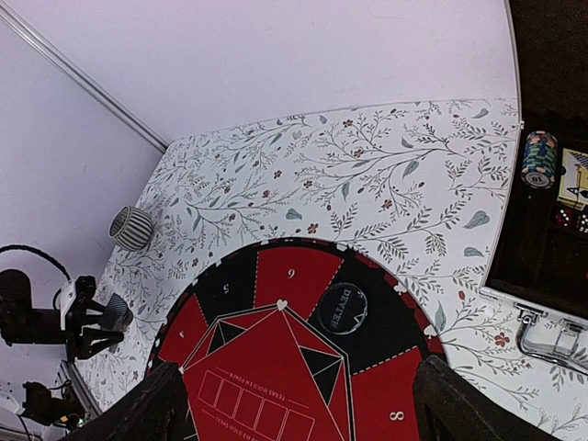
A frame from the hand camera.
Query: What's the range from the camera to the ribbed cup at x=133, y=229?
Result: It's about 62.0 cm away.
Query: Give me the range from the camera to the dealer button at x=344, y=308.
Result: That's 34.0 cm.
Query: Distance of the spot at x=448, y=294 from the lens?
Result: Roughly 29.1 cm.
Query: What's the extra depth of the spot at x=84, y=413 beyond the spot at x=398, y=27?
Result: By about 16.8 cm.
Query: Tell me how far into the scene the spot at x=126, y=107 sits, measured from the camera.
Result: Somewhere near 77.9 cm.
